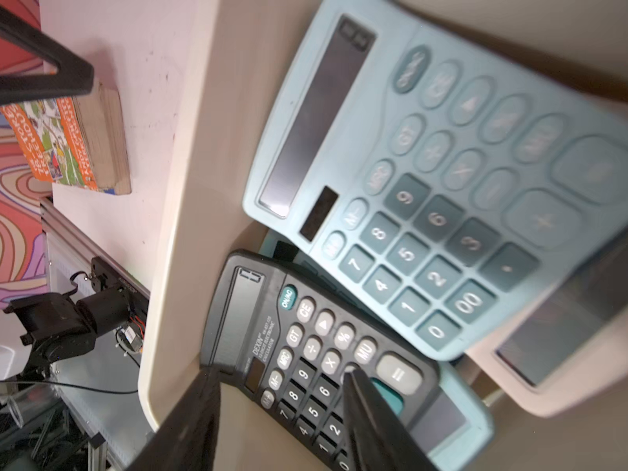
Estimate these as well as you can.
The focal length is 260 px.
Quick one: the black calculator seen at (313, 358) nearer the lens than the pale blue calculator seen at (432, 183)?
no
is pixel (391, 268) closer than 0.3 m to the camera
yes
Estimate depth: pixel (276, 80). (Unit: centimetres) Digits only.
14.4
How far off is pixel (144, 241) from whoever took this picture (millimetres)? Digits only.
375
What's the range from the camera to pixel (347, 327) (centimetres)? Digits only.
16.6
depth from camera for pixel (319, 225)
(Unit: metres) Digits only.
0.157
